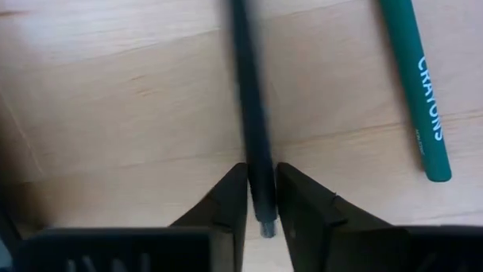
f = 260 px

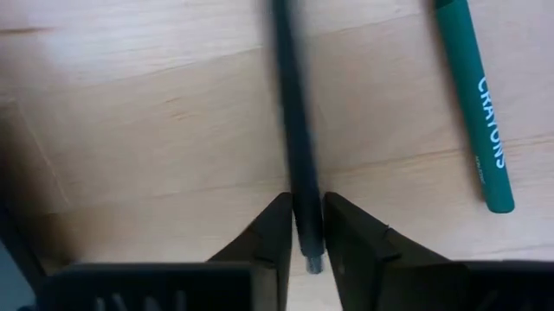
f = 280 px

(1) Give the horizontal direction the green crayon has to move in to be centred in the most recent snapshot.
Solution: left
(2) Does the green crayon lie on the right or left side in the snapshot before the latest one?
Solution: right
